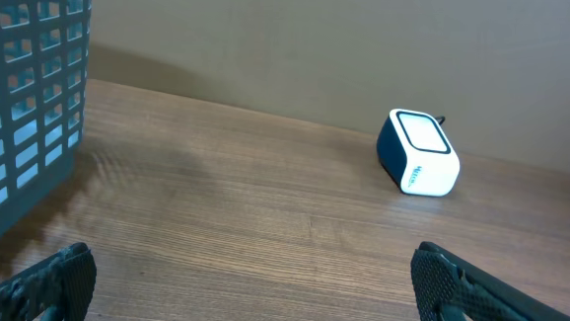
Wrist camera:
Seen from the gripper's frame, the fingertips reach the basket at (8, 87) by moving 17.4cm to the left, 1.1cm up and 14.8cm forward.
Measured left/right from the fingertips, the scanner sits 23.5cm to the right.
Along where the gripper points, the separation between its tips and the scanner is 33.6cm.
